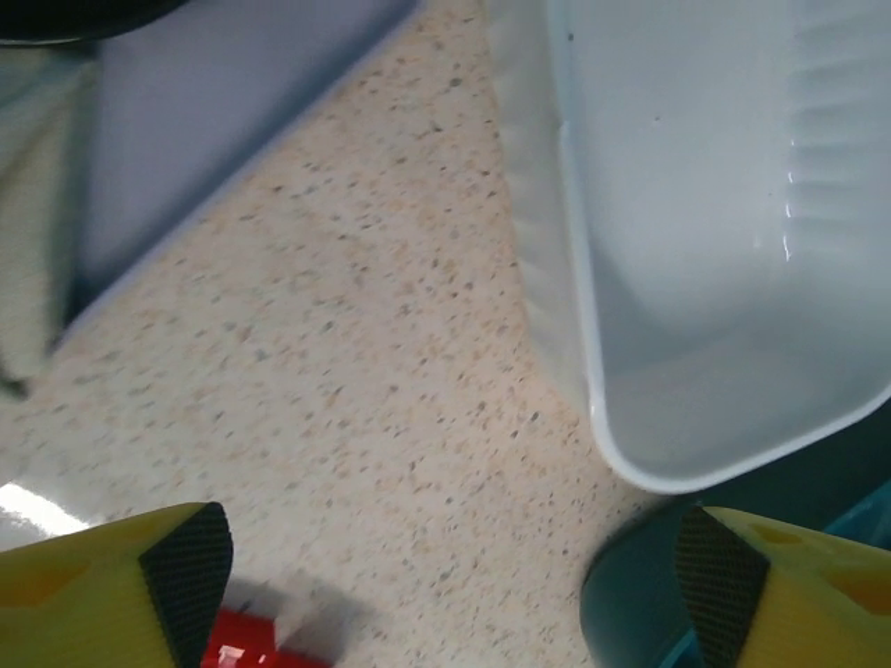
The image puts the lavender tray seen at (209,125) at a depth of 16.4 cm.
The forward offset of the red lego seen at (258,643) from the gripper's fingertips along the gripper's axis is 6.1 cm.
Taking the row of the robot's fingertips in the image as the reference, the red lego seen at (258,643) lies below it.
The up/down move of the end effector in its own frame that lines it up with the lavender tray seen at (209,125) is 5.5 cm up.
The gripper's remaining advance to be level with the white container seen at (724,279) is 16.8 cm.
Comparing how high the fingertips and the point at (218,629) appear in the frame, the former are higher.
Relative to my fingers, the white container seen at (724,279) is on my right.
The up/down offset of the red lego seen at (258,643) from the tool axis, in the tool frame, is 12.8 cm down.
